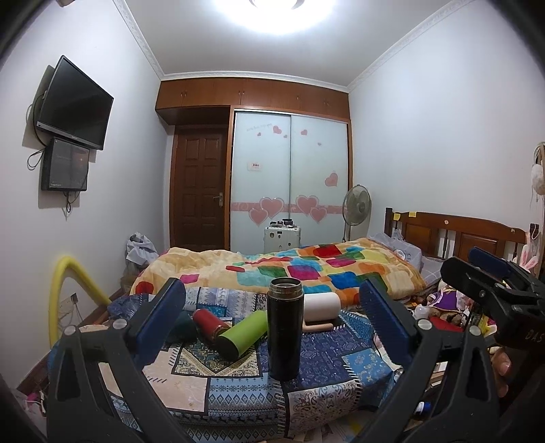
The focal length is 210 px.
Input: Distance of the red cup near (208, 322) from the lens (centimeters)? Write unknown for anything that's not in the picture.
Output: 44.6 cm
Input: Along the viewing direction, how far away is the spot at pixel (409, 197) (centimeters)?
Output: 151.0 cm
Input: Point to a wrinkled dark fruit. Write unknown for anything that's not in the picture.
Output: unknown
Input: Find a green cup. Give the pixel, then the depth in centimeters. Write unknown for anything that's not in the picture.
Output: (243, 334), 40.6 cm
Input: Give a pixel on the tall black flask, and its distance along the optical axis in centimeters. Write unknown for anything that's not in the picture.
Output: (284, 329), 31.2 cm
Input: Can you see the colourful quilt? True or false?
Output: true
